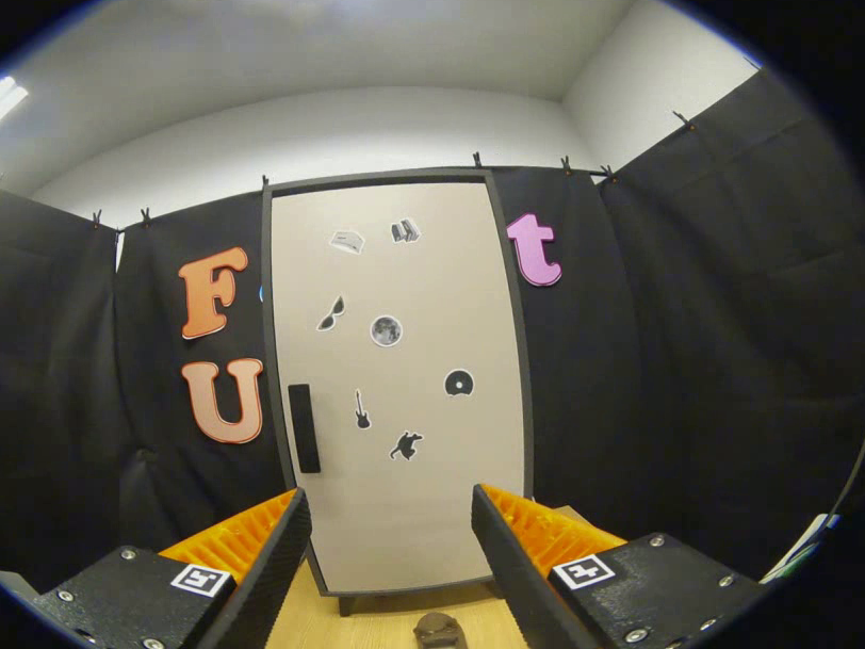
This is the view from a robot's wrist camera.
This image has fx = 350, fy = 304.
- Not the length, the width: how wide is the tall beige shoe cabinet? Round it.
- about 35 centimeters
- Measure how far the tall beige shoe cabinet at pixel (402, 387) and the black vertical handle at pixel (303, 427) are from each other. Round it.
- about 15 centimeters
